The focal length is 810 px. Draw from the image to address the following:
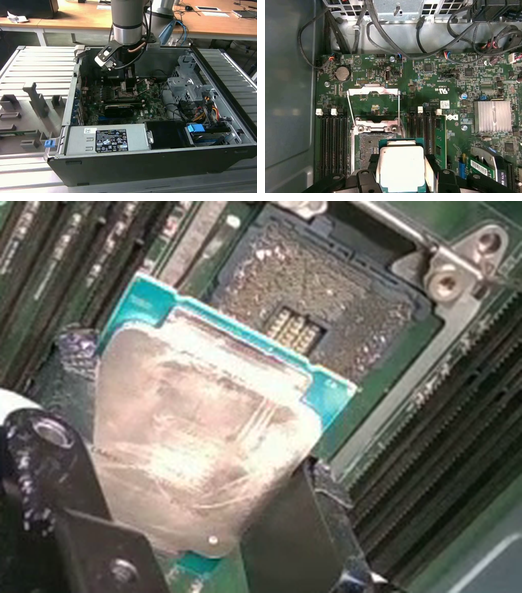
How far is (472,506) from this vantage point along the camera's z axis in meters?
0.250

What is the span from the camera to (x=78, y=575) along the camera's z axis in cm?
8.0

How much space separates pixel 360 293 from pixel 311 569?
98 millimetres

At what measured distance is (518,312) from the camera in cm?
22.0

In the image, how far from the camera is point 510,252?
21.5cm

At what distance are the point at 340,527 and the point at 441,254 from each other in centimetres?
9.2

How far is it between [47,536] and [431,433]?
0.165 m

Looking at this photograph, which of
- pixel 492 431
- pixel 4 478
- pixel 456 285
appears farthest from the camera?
pixel 492 431

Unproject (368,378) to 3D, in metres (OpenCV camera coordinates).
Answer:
(0.028, -0.004, 0.226)

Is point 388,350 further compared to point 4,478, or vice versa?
point 388,350

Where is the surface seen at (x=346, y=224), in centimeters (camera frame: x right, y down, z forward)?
(2.0, -4.1, 20.5)

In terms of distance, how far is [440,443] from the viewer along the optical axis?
23.6 cm

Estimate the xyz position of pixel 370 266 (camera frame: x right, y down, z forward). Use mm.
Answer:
(26, -31, 208)

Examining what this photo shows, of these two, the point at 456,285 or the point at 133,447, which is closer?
the point at 133,447

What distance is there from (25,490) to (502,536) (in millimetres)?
188

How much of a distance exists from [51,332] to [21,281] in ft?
0.050

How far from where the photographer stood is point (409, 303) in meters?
0.214

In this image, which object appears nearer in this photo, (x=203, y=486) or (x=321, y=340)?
(x=203, y=486)

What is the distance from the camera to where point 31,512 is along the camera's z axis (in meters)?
0.094

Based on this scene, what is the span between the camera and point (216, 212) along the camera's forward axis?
19.8 cm

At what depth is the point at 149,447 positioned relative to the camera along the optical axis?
0.140 meters

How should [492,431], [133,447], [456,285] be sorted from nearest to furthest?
[133,447] < [456,285] < [492,431]

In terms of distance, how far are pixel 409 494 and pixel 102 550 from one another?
0.170 meters
